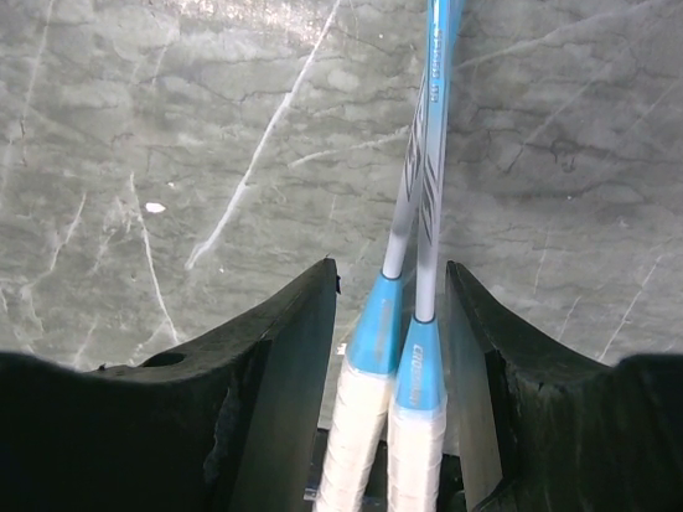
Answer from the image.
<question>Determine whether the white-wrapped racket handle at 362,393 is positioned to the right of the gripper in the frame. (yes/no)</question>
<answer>No</answer>
